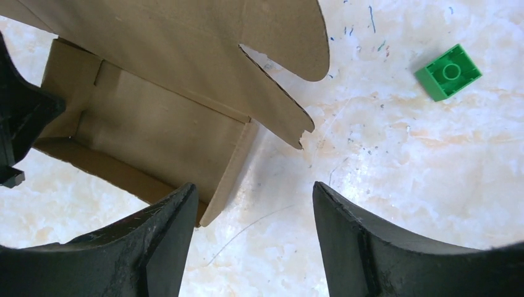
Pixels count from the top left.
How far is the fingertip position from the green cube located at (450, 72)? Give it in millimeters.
It's 191 mm.
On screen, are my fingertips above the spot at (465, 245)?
Yes.
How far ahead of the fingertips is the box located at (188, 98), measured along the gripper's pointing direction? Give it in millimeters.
126 mm or so.
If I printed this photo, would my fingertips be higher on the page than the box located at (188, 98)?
No.
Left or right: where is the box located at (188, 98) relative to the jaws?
Hmm, left.
